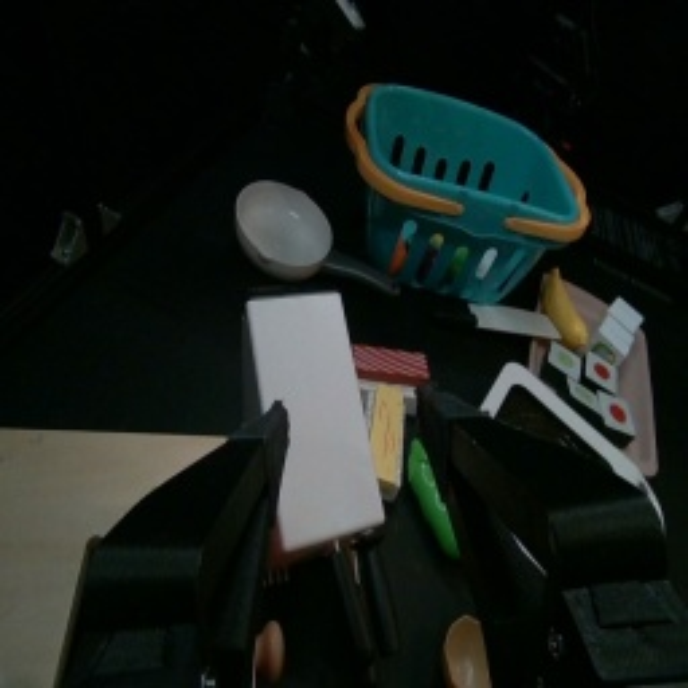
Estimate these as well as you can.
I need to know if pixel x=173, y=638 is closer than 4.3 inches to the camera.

Yes

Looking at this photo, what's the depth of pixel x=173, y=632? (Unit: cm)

Its depth is about 6.8 centimetres.

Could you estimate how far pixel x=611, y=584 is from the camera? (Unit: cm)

7.2 centimetres, roughly.

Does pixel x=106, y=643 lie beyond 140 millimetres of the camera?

No

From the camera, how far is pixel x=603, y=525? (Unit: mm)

Depth: 73 millimetres.

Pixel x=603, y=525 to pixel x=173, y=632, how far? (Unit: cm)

~7.4 centimetres

